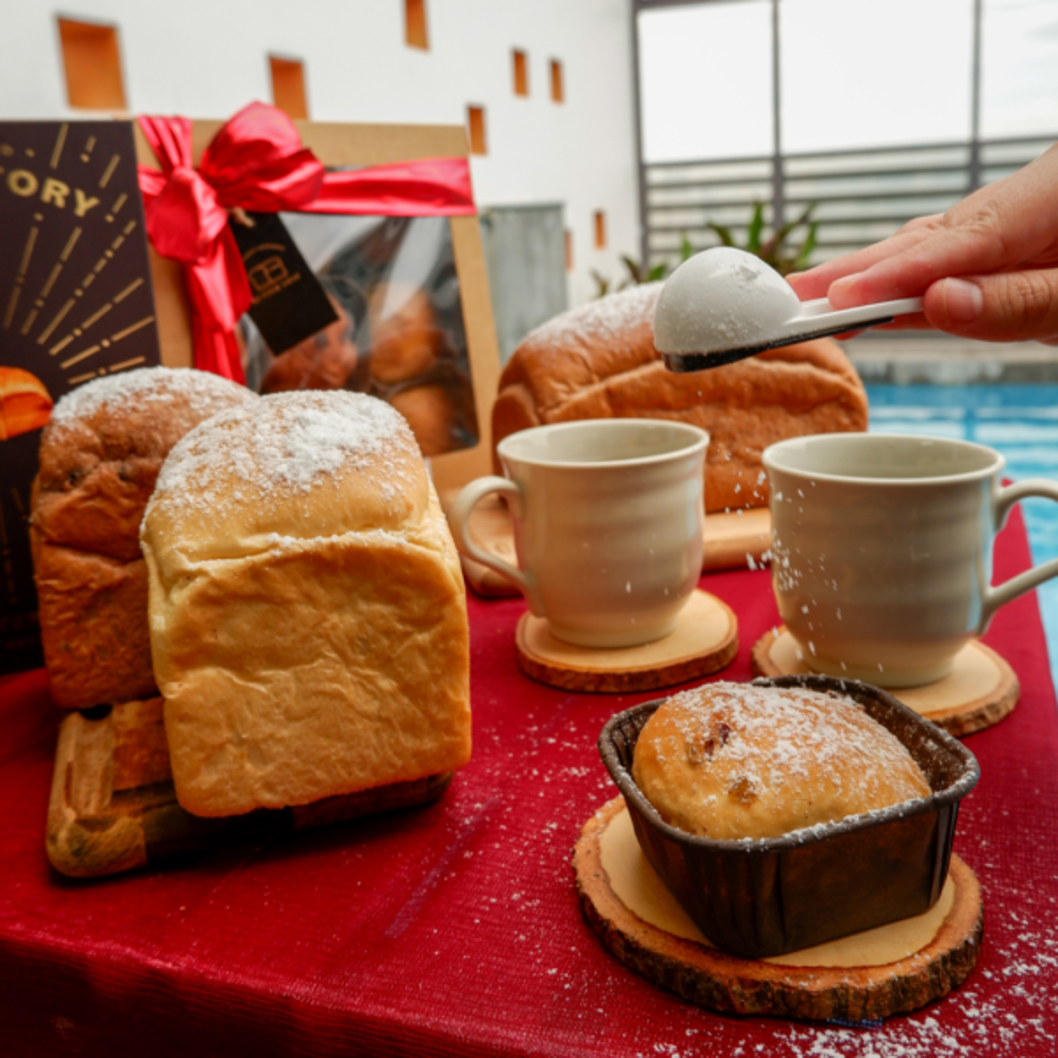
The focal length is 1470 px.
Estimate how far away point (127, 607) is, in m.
0.543
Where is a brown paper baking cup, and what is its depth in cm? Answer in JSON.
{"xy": [815, 856], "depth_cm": 40.7}
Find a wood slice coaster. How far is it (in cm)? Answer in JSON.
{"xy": [782, 977], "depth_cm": 40.8}
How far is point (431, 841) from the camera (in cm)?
47.6
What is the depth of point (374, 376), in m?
0.749
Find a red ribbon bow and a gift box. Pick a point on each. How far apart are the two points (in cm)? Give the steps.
Red ribbon bow: pixel (263, 187), depth ~ 67.7 cm
Gift box: pixel (327, 267), depth ~ 72.9 cm
Offset across the image ~ 3.5 cm
Depth offset = 72.9 - 67.7 = 5.2 cm
Straight-line distance = sqrt(offset across the image**2 + depth offset**2) = sqrt(3.5**2 + 5.2**2) = 6.3 cm
